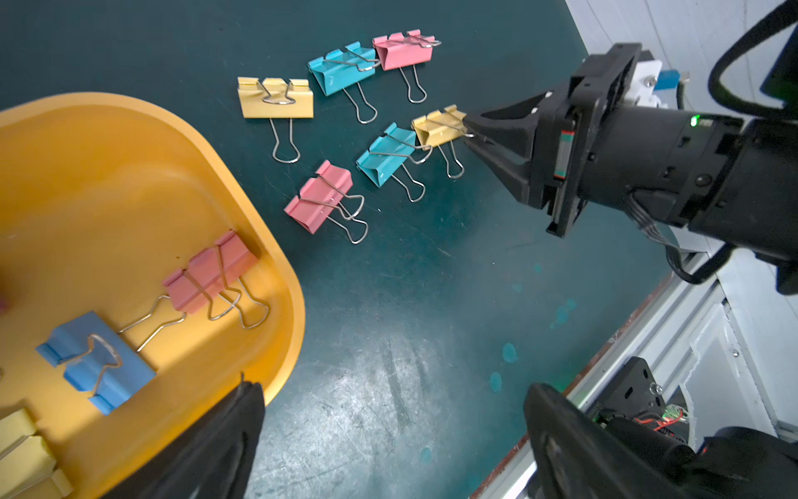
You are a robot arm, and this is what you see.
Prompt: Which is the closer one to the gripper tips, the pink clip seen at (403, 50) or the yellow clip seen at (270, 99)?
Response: Closest is the yellow clip.

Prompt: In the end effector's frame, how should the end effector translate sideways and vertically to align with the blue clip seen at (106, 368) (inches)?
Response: Aligning the claw with the blue clip seen at (106, 368) in the gripper frame takes 6.4 inches left and 1.7 inches down.

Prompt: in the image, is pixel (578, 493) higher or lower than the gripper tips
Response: Pixel (578, 493) is lower in the image.

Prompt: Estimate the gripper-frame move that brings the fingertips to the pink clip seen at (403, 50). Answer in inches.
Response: In the end effector's own frame, reaching the pink clip seen at (403, 50) takes a move of 0.3 inches right, 4.6 inches up and 8.9 inches forward.

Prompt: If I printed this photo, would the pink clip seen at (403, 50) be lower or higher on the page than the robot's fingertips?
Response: In the photo, the pink clip seen at (403, 50) appears higher than the robot's fingertips.

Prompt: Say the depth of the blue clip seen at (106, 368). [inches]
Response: 6.2 inches.

